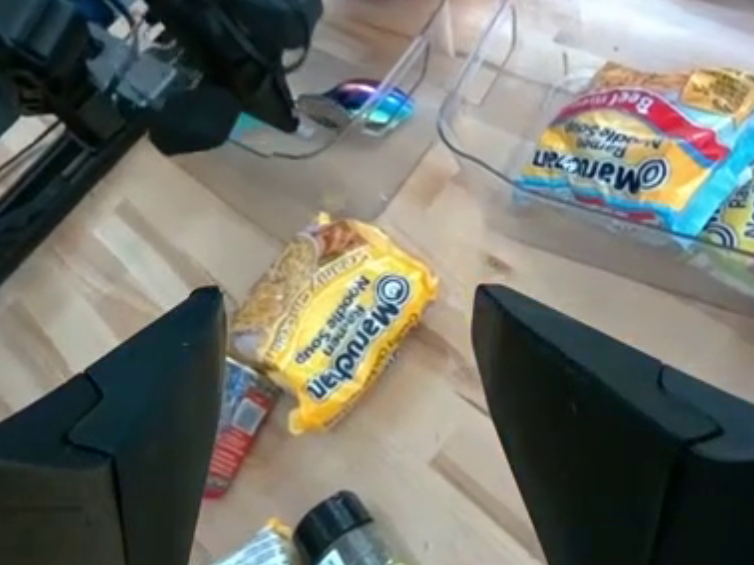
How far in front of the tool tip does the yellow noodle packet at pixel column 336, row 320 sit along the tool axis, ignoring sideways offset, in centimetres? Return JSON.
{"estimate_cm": 25.8}
